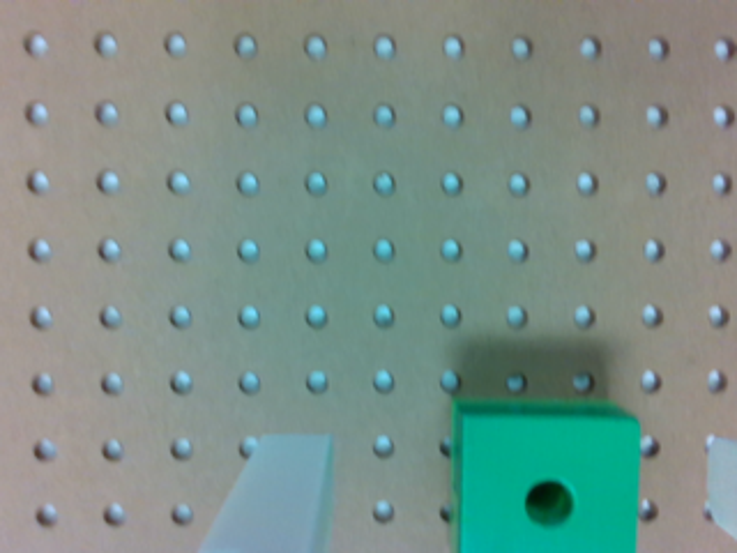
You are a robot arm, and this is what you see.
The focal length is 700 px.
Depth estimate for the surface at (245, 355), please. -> 26.5 centimetres
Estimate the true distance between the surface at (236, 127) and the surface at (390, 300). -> 8.6 centimetres
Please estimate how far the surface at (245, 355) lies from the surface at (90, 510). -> 8.2 centimetres
